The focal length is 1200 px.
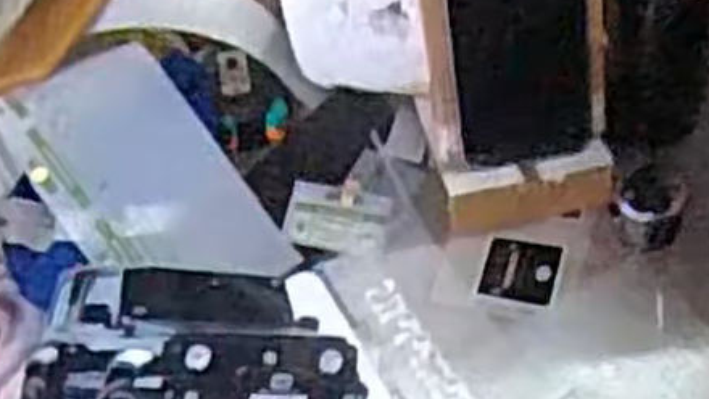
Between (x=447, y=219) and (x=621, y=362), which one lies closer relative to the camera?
(x=621, y=362)

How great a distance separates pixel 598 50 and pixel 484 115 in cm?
7.8

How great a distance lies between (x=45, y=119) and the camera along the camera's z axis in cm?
77.3

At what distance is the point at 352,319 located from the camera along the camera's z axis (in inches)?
29.28

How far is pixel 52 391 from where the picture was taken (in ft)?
2.420

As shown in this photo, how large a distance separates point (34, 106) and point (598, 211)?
0.362 meters

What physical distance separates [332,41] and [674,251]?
0.860ft

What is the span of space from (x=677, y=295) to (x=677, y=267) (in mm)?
22

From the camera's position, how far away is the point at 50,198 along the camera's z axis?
0.772 m

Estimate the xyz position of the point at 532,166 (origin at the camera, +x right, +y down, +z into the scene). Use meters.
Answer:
(0.110, -0.021, 0.734)

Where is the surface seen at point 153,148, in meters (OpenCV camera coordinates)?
(-0.126, -0.031, 0.786)

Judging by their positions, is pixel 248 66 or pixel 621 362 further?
pixel 248 66

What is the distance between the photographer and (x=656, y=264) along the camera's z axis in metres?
0.752

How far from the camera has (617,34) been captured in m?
0.724

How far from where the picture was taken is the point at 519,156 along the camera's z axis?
730 mm

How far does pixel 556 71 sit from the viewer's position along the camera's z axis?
2.323 feet

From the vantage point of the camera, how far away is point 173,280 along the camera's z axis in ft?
2.509

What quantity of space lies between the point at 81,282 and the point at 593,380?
32.3cm

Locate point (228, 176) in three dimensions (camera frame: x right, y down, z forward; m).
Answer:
(-0.080, -0.014, 0.791)

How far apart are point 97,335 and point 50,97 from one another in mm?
152
